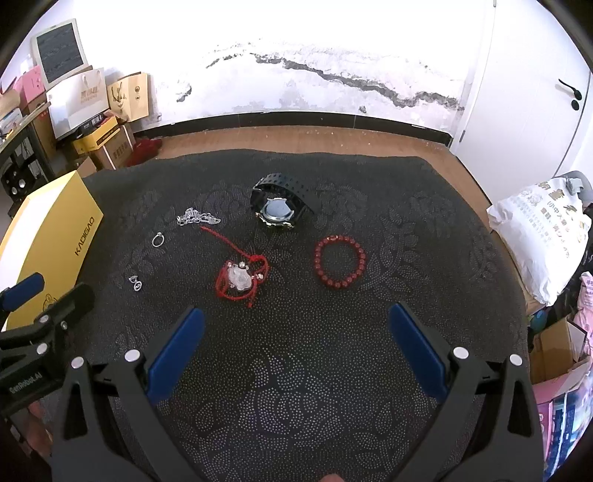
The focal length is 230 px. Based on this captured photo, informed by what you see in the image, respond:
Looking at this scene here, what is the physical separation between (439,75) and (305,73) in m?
0.927

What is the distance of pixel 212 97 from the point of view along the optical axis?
1212mm

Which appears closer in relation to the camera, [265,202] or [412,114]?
[265,202]

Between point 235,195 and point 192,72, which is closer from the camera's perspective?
point 235,195

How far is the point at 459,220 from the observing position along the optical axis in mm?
302

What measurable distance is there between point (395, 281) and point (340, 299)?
7.0 cm

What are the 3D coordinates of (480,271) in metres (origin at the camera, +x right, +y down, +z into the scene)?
(0.259, 0.040, 0.244)

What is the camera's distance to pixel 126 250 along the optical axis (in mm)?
257

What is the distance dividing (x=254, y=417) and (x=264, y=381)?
0.122ft

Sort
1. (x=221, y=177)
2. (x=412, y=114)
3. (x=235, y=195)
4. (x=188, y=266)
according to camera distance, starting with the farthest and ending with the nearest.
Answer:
(x=412, y=114) → (x=221, y=177) → (x=235, y=195) → (x=188, y=266)

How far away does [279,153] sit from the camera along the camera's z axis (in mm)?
393

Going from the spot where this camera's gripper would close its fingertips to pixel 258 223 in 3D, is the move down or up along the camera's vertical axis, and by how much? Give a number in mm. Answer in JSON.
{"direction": "up", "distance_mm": 61}

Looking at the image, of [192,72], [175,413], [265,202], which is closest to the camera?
[175,413]

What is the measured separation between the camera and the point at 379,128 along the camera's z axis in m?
1.391

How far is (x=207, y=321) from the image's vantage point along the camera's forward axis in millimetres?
208

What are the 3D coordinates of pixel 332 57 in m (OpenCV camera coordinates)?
(0.208, -1.119, 1.022)

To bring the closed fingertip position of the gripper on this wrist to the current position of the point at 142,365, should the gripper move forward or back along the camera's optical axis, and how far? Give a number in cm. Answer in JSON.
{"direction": "back", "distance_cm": 7.0}

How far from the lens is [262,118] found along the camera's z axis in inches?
53.51

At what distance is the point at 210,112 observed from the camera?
4.279 ft

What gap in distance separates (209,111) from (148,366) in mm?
1656

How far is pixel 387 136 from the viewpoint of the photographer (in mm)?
1376

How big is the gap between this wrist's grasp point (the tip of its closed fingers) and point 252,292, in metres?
0.104

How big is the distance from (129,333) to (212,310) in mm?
111

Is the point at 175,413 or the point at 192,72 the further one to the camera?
the point at 192,72

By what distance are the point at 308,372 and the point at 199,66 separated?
161.8cm

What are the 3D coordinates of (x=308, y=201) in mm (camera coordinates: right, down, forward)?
(12, -44, 241)

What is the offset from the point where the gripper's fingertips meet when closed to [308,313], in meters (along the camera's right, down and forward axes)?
(0.010, 0.034, 0.089)
